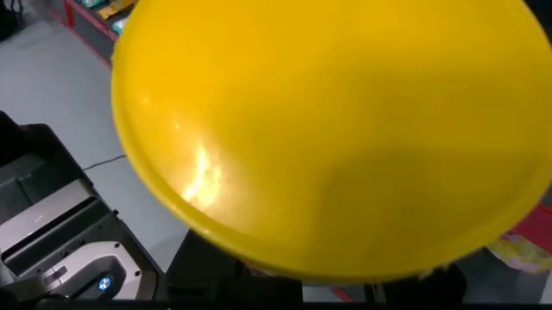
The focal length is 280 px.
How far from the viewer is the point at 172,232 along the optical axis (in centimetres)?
124.6

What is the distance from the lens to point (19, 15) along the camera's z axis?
2380 millimetres

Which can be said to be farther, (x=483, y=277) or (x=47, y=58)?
(x=47, y=58)

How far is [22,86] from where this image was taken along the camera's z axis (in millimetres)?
1933

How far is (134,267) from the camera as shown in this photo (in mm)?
419

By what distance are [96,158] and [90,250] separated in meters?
1.34

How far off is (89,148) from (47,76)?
80.7 centimetres

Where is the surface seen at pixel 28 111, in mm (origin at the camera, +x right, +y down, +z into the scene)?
(-1554, -290, 1802)

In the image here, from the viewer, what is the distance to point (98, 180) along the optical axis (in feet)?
4.76

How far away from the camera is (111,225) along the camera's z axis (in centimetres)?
46.0

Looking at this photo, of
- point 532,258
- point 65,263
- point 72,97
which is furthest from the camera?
point 72,97

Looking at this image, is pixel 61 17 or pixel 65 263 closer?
pixel 65 263

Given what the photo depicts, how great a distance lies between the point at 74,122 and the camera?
67.56 inches

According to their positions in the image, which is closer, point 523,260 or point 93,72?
point 523,260

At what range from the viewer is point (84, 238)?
0.45 metres

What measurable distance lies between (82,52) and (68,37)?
0.26 metres

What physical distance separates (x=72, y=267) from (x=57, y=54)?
2277 millimetres

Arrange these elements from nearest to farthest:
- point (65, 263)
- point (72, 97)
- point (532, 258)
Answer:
point (65, 263) < point (532, 258) < point (72, 97)

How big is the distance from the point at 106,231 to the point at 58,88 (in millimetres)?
1932

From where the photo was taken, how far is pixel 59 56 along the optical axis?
205.1 cm

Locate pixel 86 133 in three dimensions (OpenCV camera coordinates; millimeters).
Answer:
(-1094, -135, 1663)

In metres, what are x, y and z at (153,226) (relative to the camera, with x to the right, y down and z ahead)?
(-0.536, 0.310, 1.275)

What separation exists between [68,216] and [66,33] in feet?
7.81
